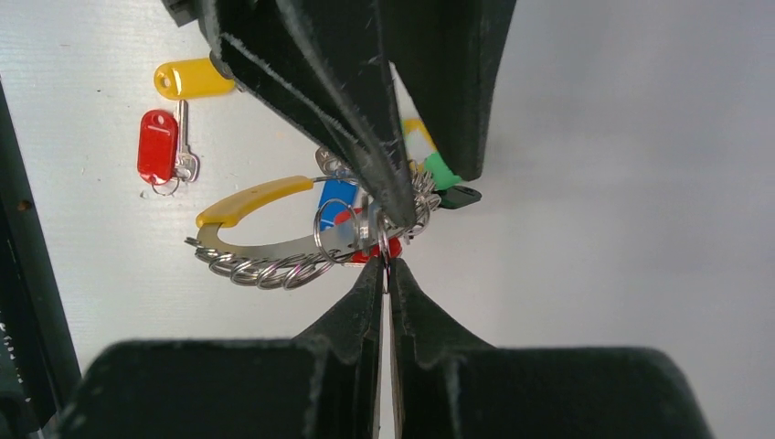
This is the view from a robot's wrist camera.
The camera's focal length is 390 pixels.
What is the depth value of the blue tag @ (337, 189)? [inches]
10.5 inches
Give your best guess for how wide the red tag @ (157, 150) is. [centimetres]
2.3 centimetres
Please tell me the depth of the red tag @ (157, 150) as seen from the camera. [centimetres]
25.2 centimetres
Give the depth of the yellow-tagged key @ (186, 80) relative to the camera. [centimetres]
23.9 centimetres
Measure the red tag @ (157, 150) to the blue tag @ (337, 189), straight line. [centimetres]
11.8 centimetres
